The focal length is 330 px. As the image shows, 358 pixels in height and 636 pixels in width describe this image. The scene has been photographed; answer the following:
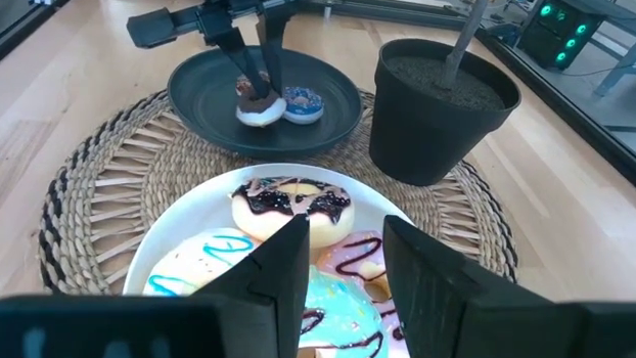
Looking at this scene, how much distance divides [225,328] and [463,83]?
31.7 cm

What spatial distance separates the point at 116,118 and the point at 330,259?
25.1 cm

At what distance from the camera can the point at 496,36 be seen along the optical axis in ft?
2.11

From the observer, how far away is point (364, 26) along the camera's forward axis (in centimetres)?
61.2

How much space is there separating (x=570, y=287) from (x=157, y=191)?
13.39 inches

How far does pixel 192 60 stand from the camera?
1.159 ft

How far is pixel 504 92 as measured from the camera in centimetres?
28.9

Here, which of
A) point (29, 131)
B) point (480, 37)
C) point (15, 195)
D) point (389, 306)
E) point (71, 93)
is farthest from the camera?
point (480, 37)

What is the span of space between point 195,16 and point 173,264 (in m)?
0.20

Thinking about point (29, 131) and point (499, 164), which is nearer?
point (29, 131)

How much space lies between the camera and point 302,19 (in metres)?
0.58

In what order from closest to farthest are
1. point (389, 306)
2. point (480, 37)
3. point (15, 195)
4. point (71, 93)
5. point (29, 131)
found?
point (389, 306)
point (15, 195)
point (29, 131)
point (71, 93)
point (480, 37)

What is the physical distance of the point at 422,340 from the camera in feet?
0.26

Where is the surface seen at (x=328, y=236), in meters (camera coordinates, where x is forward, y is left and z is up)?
(0.196, -0.006, -0.034)

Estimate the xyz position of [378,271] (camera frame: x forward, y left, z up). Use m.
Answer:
(0.207, -0.038, -0.057)

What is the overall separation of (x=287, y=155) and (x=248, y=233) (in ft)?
0.33

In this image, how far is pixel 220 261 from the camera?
0.19 metres

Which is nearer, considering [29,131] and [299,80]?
[29,131]

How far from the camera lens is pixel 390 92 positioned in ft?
0.88

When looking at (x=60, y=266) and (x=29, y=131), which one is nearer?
(x=60, y=266)

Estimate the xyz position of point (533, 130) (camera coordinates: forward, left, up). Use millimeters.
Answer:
(442, -286, 64)

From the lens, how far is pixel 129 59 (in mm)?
401

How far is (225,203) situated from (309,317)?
0.449 feet
